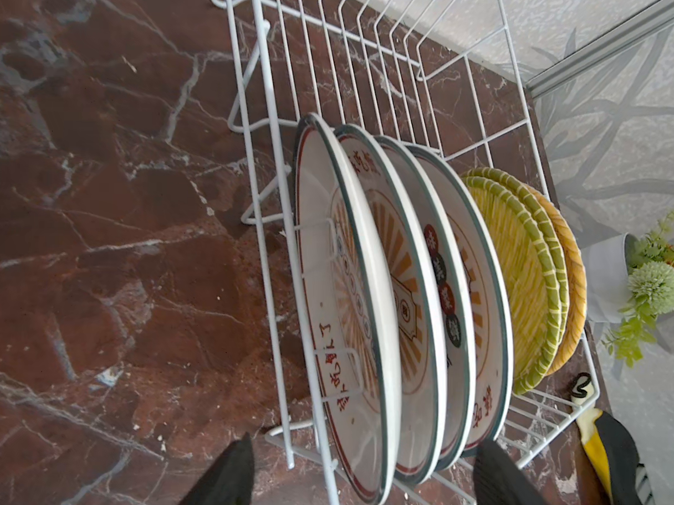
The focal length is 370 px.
Find the depth of the outermost white plate near 493,324. Use centimetres. Tell me briefly.
=> 17.8 cm or so.
The outermost white plate near 493,324 right of the gripper?
=> yes
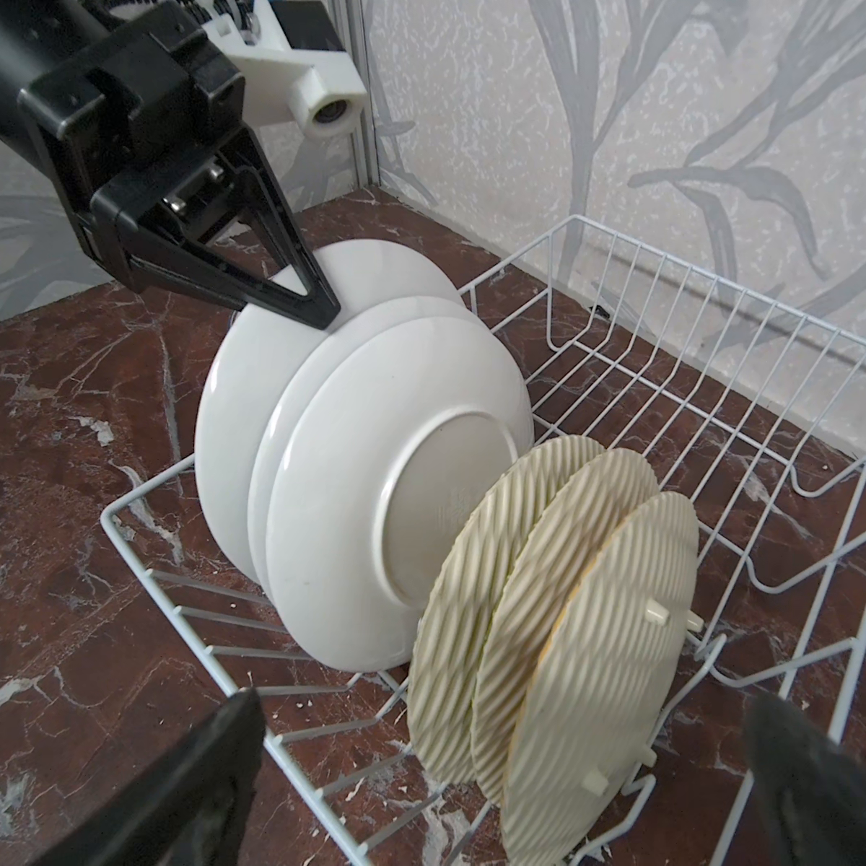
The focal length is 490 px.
Find the depth of the plain white ceramic dish near 416,425. Use centimetres. Tell me briefly.
=> 25.2 cm or so.
The plain white ceramic dish near 416,425 right of the gripper?
=> no
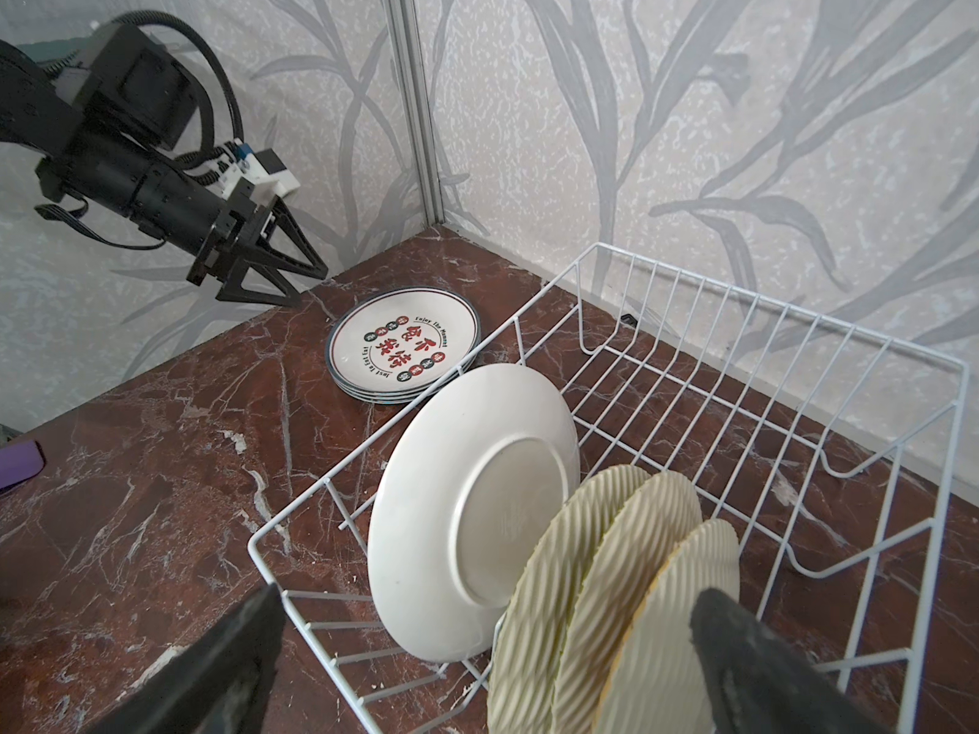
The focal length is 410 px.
Find the depth of the plain white ceramic dish near 478,482. Use centimetres. Tell me briefly.
=> 26.3 cm or so.
